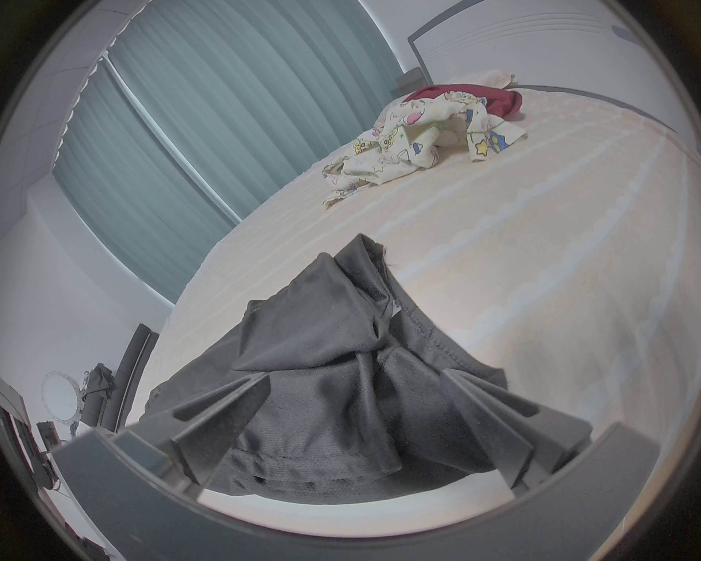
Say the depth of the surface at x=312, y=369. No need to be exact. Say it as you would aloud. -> thirteen centimetres
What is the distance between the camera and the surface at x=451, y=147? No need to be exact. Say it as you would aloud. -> twenty-seven centimetres
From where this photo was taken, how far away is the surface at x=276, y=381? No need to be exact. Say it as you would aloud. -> fourteen centimetres
